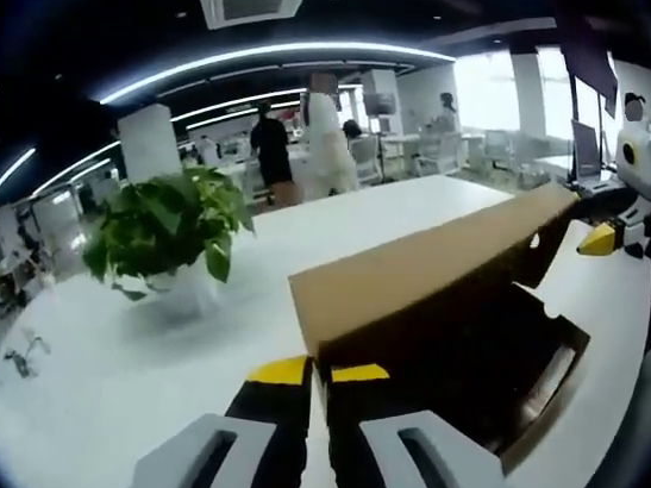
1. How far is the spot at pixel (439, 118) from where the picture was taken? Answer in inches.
About 117.1in from the camera.
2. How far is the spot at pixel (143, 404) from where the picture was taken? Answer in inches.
About 10.2in from the camera.
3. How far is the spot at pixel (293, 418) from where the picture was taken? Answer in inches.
About 2.5in from the camera.
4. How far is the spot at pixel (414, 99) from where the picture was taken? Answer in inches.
About 217.9in from the camera.
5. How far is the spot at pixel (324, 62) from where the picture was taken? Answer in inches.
About 176.7in from the camera.
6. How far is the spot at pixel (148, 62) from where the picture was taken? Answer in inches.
About 89.1in from the camera.
